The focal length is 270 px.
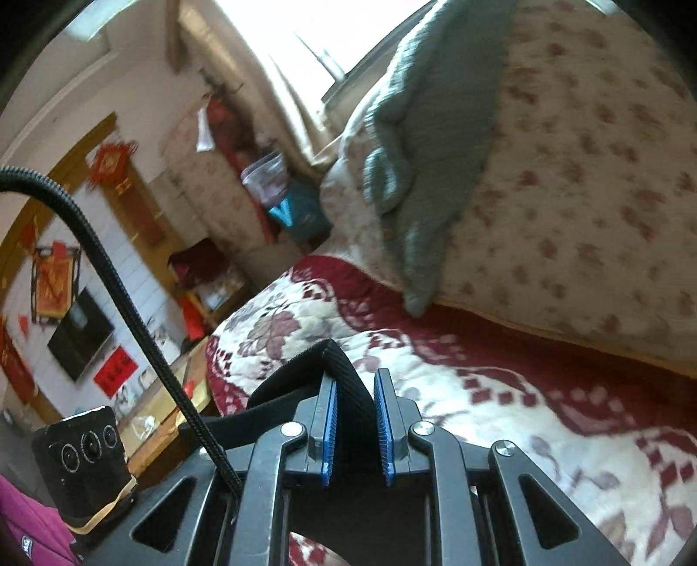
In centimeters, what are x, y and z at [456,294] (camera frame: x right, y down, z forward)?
(19.1, -2.5, 45.4)

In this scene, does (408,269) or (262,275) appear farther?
(262,275)

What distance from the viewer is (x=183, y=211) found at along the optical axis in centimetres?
160.1

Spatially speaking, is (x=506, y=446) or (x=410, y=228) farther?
(x=410, y=228)

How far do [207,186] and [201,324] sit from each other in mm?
859

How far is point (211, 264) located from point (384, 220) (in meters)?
1.203

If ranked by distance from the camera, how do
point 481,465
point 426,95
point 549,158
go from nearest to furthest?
point 481,465
point 549,158
point 426,95

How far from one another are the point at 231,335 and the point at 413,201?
582 mm

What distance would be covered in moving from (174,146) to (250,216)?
0.800 m

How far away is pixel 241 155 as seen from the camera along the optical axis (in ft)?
3.400

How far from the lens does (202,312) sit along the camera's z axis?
4.602ft

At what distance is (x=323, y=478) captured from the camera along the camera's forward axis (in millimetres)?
63

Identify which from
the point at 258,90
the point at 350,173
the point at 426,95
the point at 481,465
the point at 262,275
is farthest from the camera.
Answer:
the point at 262,275

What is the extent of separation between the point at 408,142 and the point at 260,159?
2.245 ft

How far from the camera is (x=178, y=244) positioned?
1.631 m

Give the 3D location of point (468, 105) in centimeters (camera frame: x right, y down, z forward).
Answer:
(18.5, -32.0, 30.1)

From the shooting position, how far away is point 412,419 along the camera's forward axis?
8.4 centimetres

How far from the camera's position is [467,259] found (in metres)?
0.415

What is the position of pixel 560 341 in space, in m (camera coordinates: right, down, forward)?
(0.289, 0.045, 0.284)

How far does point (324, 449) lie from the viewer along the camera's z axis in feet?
0.234

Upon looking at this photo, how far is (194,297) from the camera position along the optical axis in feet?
4.464

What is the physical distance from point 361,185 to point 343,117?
0.510 metres

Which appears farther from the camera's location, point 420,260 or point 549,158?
point 420,260
